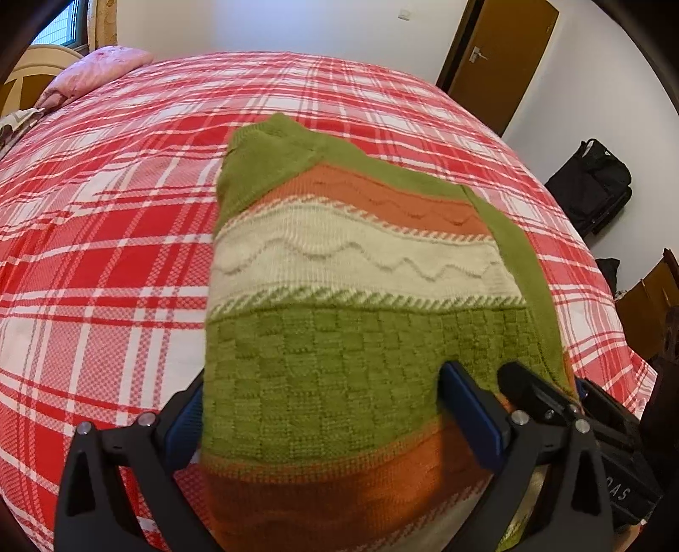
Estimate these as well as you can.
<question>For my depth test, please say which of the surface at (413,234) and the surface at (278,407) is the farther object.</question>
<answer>The surface at (413,234).</answer>
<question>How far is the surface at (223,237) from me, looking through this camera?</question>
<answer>Approx. 9.7 cm.</answer>
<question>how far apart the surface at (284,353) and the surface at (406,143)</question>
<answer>Approx. 30.8 cm.</answer>
